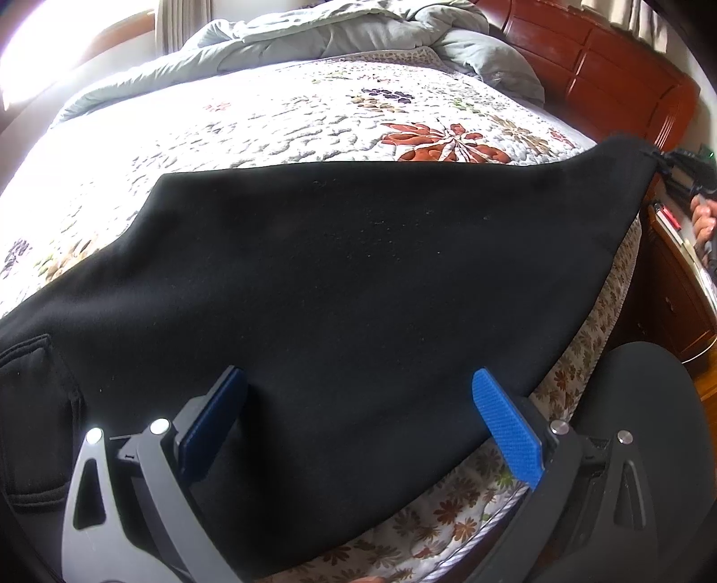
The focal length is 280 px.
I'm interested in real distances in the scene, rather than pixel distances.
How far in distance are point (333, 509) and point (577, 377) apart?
0.162 metres

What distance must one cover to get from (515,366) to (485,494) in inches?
2.59

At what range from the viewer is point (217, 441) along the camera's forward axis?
0.076m

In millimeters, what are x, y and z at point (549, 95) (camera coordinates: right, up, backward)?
(716, 755, -644)

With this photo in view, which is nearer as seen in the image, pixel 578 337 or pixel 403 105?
pixel 578 337

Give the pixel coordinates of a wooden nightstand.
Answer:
(672, 278)

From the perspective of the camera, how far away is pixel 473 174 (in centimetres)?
19.6

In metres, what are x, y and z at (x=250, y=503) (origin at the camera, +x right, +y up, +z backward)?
(-0.043, -0.082, -0.078)

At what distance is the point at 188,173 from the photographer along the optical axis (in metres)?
0.142

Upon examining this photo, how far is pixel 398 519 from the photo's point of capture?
0.289 ft

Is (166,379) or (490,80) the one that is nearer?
(166,379)

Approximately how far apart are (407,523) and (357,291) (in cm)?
11.3

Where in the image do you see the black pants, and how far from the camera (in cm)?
[358, 278], 13.8 cm

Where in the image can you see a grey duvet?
[340,32]

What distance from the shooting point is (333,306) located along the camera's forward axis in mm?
129

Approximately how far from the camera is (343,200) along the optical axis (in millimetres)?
164

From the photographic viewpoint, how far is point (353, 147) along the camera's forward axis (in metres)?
0.228

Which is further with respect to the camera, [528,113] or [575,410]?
[528,113]

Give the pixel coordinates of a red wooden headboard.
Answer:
(596, 67)

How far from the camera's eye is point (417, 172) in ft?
0.604

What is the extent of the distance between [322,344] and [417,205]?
0.111m
